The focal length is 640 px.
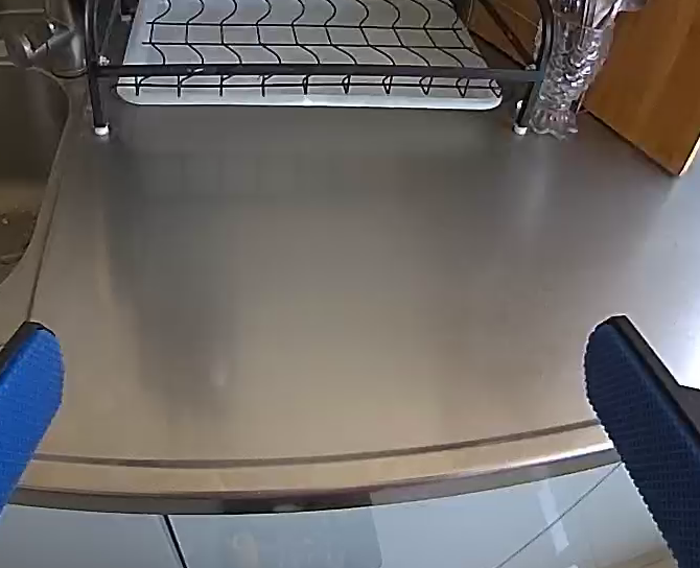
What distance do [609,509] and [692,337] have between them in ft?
0.852

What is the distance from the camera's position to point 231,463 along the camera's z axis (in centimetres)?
36.1

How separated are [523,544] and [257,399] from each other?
436 mm

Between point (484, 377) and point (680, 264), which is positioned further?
point (680, 264)

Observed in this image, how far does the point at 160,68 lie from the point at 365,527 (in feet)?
1.314

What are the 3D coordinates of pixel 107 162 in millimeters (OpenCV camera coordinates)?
(-203, -96, 504)

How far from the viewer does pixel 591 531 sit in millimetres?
706

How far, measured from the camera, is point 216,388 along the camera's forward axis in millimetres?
391

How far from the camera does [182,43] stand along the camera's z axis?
56.8cm

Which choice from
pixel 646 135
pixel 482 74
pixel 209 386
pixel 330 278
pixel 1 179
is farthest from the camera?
pixel 1 179

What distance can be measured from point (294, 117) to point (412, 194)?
13.5 cm

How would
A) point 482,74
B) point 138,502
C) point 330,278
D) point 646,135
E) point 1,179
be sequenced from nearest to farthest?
point 138,502, point 330,278, point 482,74, point 646,135, point 1,179

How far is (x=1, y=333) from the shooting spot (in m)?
0.391

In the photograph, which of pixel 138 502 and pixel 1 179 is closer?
pixel 138 502

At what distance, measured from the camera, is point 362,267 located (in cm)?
46.8

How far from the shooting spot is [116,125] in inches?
21.03

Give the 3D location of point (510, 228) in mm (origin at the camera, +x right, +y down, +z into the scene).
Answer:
(131, -43, 515)

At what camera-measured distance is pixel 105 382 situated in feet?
1.245

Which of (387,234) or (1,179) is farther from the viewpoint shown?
(1,179)

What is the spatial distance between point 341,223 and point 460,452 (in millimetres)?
201

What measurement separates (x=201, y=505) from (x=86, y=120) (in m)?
0.361

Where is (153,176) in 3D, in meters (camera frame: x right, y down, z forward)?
(-0.159, -0.083, 0.498)

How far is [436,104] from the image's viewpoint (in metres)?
0.572
